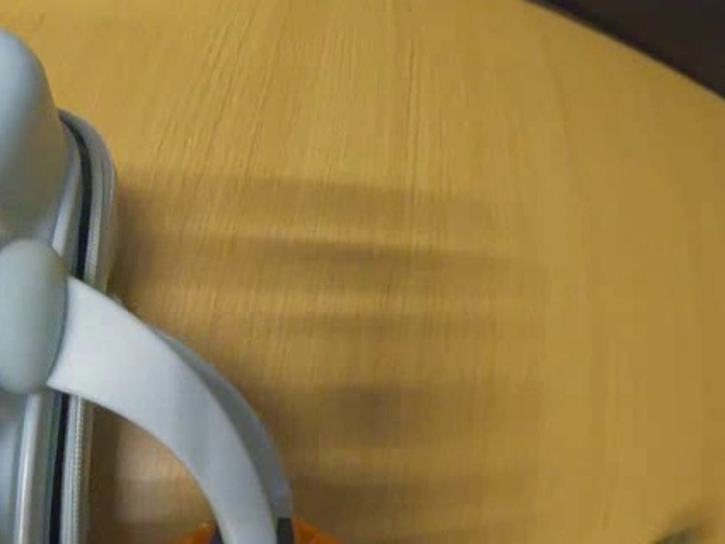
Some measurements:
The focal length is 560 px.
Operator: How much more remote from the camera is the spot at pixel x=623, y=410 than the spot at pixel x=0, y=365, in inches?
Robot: 8.8 in.
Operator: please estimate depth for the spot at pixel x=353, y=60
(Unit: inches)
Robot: 13.5 in.
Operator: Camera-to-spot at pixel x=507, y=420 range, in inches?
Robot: 11.0 in.
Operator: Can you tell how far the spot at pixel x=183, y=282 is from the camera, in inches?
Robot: 9.7 in.
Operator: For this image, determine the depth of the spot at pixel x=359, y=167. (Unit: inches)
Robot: 12.1 in.
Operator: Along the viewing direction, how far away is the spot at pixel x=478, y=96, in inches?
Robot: 14.5 in.
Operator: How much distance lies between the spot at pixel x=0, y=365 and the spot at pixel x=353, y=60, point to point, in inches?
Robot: 12.6 in.
